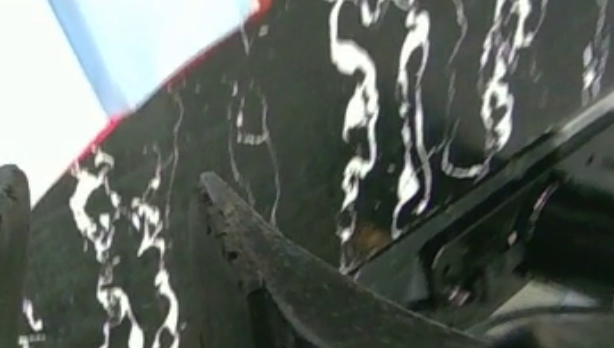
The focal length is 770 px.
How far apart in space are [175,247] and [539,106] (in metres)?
0.26

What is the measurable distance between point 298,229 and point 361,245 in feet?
0.16

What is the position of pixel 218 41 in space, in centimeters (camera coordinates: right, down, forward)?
(-3.1, -4.7, 27.5)

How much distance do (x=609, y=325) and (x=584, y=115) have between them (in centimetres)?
50.8

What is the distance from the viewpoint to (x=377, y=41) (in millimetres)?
358

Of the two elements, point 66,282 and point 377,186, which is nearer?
point 66,282

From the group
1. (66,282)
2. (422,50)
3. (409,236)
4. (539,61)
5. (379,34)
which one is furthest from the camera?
(539,61)

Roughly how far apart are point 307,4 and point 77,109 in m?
0.12

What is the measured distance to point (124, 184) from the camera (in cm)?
27.8

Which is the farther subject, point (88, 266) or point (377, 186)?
point (377, 186)

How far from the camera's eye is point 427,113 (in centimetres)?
40.2

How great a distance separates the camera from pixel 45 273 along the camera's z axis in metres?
0.26

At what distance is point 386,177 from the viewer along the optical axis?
39.3 cm

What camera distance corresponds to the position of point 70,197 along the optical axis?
26.2cm

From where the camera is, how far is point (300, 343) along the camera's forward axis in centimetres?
6.9

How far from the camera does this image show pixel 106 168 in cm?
27.0

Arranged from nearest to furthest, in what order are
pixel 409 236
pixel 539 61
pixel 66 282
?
pixel 66 282, pixel 409 236, pixel 539 61

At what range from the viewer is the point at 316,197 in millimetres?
359

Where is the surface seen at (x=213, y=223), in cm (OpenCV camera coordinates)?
(-1.4, 0.7, 11.4)

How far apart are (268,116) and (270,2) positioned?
0.05m

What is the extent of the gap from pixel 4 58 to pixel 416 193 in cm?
24.7

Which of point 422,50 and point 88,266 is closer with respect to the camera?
point 88,266

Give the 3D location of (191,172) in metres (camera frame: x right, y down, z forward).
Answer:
(-0.045, 0.000, 0.300)
